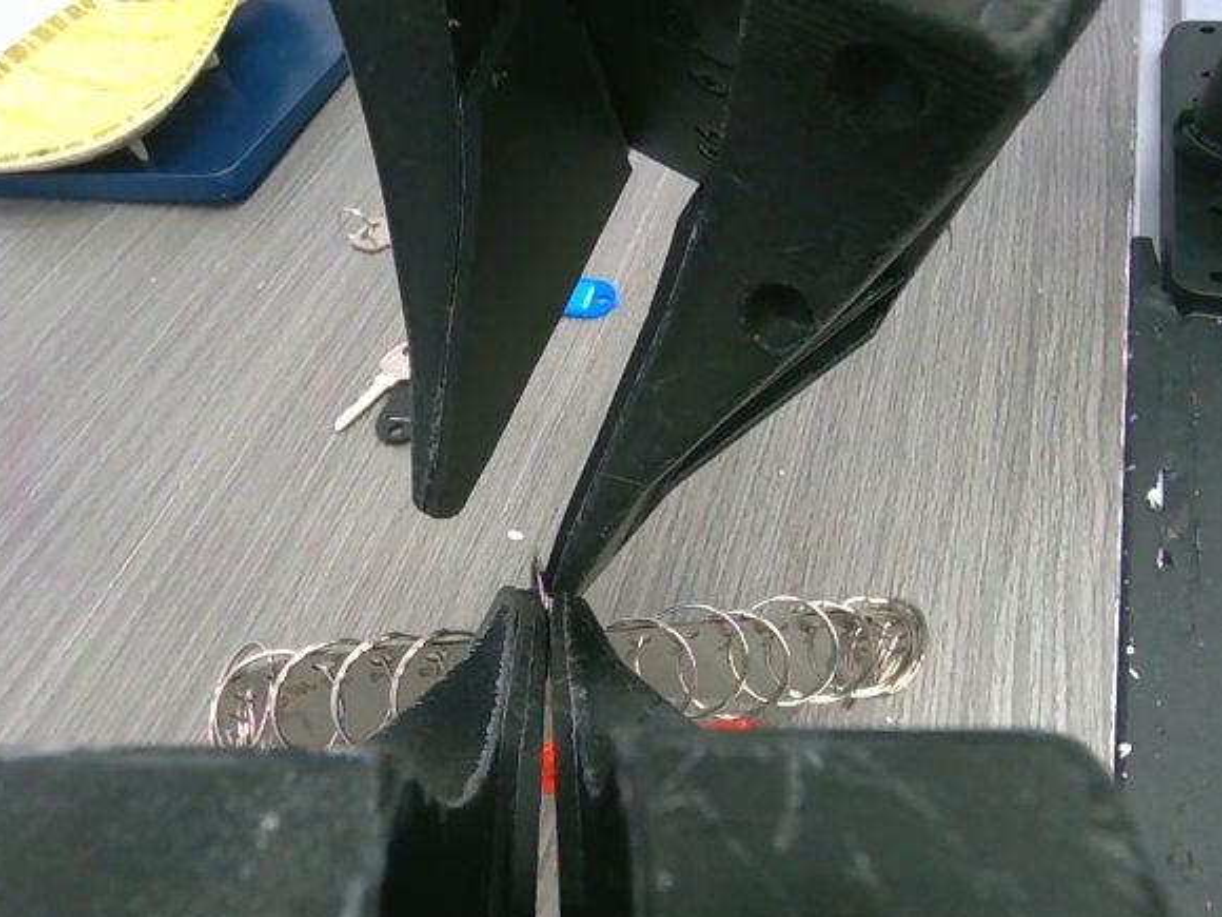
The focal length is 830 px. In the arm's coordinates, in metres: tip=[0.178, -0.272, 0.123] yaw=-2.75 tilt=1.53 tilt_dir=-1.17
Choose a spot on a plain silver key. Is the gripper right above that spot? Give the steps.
Plain silver key: pixel (390, 374)
Where the gripper would land: (617, 805)
Error right in the picture ≈ -0.085 m
Error up in the picture ≈ 0.180 m
Picture right, in the arm's axes = (cos(yaw), sin(yaw)) = (cos(-2.75), sin(-2.75)) = (-0.924, -0.382)
Picture up, in the arm's axes = (-sin(yaw), cos(yaw)) = (0.382, -0.924)
Move = error right × picture right + error up × picture up = -0.085 × (-0.924, -0.382) + 0.180 × (0.382, -0.924) = (0.147, -0.134) m
Target = tip + move = (0.178, -0.272) + (0.147, -0.134) = (0.325, -0.406) m
Length of the move = √(0.147² + (-0.134)²) = 0.199 m
Lined up (within 0.02 m)? 0.199 ≥ 0.02, so no
